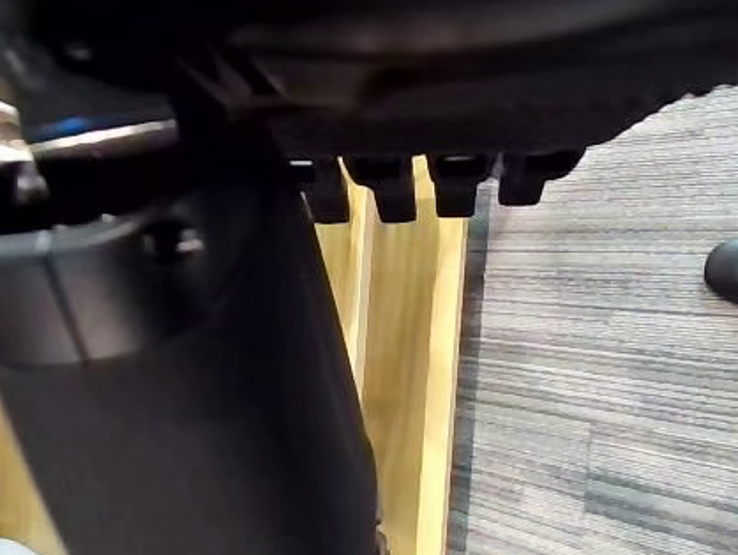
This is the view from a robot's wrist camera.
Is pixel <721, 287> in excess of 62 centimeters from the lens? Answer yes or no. no
